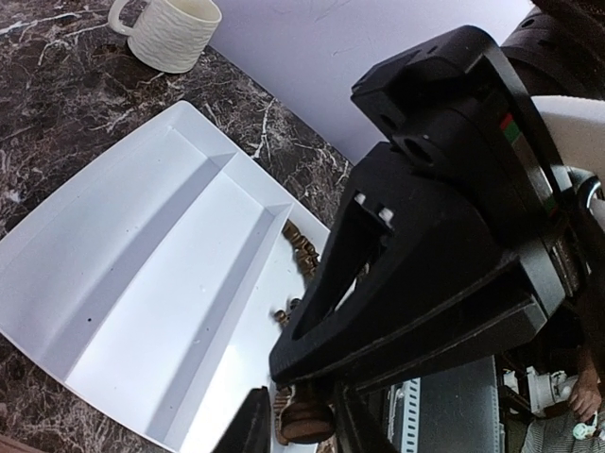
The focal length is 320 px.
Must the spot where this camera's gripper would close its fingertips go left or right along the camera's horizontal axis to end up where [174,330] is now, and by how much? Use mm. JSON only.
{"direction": "left", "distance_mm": 93}

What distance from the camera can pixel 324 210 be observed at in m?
0.437

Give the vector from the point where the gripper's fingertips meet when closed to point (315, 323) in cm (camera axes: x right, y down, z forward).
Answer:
(0.4, -2.2, 1.3)

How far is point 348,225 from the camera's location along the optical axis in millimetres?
111

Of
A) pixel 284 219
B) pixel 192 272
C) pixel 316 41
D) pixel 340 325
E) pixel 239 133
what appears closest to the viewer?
pixel 340 325

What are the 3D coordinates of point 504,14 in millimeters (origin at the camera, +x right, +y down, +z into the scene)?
(350, -356, 380)

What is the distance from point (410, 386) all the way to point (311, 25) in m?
0.575

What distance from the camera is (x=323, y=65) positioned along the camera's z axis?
1.701 ft

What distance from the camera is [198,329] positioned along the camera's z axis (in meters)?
0.239

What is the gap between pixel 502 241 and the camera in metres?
0.063

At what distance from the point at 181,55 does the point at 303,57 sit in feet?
0.820

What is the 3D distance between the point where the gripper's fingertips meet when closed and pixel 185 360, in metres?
0.159

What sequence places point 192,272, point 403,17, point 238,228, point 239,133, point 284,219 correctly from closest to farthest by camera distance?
1. point 192,272
2. point 238,228
3. point 284,219
4. point 239,133
5. point 403,17

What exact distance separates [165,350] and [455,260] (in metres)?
0.213

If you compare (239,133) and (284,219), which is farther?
(239,133)

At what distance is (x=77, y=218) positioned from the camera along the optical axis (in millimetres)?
209

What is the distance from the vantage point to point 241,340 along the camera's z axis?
10.23 inches

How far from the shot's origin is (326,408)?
0.269 ft

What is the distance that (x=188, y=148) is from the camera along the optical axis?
318 mm

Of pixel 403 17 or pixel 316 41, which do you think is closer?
pixel 403 17

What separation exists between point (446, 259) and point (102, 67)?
38.2 centimetres

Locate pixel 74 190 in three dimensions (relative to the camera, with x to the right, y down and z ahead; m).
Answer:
(-0.171, -0.029, 0.211)

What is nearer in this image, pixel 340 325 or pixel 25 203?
pixel 340 325

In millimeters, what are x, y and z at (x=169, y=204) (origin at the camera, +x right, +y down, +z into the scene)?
(-111, -21, 275)

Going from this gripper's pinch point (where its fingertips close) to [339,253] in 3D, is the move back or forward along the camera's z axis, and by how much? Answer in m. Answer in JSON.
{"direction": "forward", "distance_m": 0.018}

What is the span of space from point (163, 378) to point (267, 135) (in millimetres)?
334

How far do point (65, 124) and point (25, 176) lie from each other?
6.9 centimetres
